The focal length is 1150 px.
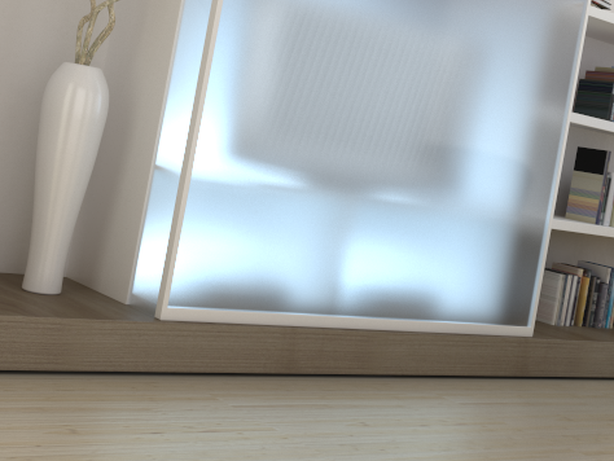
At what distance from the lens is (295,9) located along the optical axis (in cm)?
366

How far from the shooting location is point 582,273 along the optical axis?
514 centimetres

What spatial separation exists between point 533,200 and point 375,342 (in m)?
0.91

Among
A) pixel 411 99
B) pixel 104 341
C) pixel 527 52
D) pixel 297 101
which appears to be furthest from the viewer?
pixel 527 52

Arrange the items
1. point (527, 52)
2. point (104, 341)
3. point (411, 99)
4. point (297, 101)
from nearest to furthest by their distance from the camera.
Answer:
point (104, 341)
point (297, 101)
point (411, 99)
point (527, 52)

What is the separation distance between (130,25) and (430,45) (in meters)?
1.04

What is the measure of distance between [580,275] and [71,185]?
8.16 feet

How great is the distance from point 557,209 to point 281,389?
92.5 inches

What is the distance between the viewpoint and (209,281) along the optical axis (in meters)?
3.64

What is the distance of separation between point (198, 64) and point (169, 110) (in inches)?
8.1

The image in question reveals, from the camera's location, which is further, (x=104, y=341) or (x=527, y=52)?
(x=527, y=52)

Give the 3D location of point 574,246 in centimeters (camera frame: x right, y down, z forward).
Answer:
(133, 8, 564)

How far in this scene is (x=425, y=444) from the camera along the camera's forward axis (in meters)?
3.24

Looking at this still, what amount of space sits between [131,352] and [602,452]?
1448mm

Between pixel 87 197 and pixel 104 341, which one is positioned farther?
pixel 87 197

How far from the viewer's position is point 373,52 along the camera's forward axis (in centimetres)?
386

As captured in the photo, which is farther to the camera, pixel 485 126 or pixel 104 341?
pixel 485 126

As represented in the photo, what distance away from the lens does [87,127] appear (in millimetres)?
3620

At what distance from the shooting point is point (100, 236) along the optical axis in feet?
12.9

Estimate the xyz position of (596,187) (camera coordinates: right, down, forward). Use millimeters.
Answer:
(1313, -193, 5128)

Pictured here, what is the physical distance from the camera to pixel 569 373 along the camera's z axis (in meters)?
4.68

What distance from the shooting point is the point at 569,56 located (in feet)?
14.5

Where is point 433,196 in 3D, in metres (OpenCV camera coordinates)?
(0.46, -0.12, 4.13)
